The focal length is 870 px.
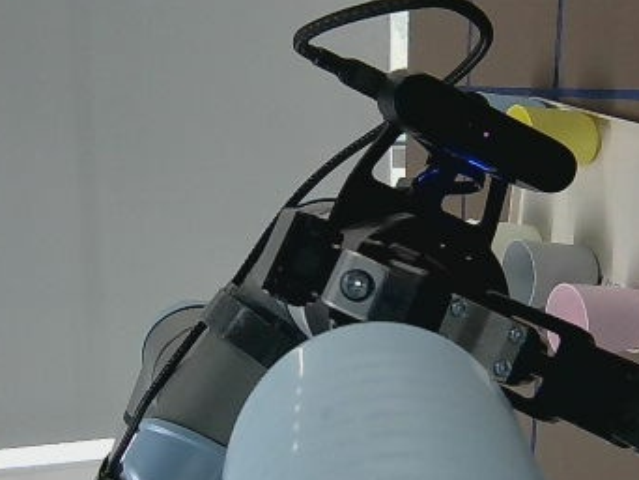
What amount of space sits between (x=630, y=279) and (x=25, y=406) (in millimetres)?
1955

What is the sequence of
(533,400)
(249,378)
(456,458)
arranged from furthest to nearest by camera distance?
(249,378) → (533,400) → (456,458)

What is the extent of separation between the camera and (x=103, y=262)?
7.854 ft

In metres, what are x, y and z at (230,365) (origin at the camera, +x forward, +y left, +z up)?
(0.456, 0.047, -0.066)

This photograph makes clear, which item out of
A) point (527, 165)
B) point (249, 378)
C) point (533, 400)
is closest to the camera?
point (533, 400)

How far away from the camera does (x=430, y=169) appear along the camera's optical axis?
377 millimetres

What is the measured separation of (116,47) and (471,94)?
2.076 m

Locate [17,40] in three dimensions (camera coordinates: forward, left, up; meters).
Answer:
(2.258, 0.769, 0.509)

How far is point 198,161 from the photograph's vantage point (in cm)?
240.9

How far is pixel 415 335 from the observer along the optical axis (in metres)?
0.181

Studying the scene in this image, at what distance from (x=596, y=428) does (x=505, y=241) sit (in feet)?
2.350

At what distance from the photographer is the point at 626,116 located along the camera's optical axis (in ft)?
2.864

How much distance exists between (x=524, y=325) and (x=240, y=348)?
7.63 inches

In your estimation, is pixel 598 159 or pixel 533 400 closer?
pixel 533 400

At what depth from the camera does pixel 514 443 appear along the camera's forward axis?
15.1cm

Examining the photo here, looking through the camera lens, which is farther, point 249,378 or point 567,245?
point 567,245

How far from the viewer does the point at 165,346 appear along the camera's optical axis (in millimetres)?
545

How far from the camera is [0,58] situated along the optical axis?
2256 mm

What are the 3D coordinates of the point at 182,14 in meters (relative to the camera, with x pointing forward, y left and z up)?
(2.341, 0.363, 0.598)

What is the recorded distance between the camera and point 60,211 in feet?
7.702

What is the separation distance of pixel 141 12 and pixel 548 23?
1.534m

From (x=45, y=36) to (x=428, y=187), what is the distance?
82.84 inches

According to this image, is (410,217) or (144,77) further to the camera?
(144,77)
